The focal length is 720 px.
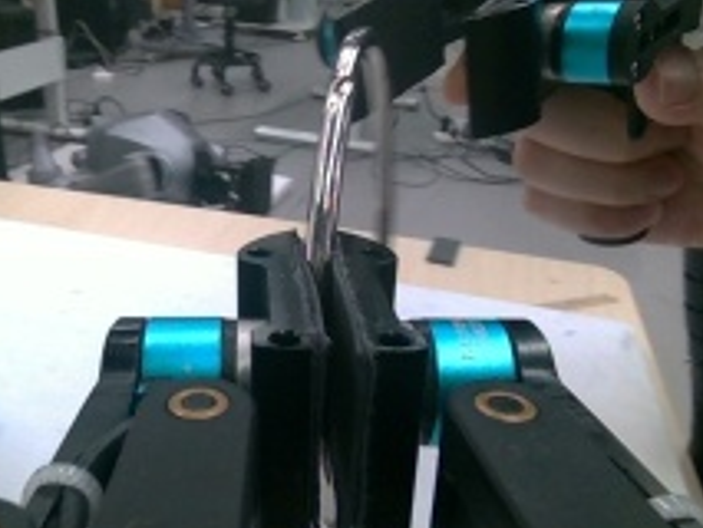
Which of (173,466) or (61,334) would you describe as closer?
(173,466)

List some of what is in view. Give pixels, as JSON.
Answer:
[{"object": "ring", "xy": [341, 140]}]

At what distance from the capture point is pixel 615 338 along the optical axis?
45.2 cm

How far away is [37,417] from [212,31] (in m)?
4.27

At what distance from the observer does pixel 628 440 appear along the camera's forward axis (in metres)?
0.37

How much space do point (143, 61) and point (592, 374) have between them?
376.2 centimetres

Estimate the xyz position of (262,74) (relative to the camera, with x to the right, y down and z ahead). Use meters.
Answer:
(-0.437, -0.907, 3.432)

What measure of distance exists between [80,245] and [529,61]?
15.89 inches

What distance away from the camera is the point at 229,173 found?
194.3cm

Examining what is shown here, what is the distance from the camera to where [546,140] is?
0.24m

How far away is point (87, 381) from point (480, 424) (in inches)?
12.63

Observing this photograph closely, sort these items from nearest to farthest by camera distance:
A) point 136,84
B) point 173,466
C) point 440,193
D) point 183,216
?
1. point 173,466
2. point 183,216
3. point 440,193
4. point 136,84

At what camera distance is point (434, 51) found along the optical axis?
188mm

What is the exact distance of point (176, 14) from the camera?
4454mm

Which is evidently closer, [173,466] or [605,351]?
[173,466]

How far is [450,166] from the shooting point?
8.700 feet

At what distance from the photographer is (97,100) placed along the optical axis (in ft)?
9.57

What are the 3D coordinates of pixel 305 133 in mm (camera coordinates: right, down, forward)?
(-188, -501, 2780)
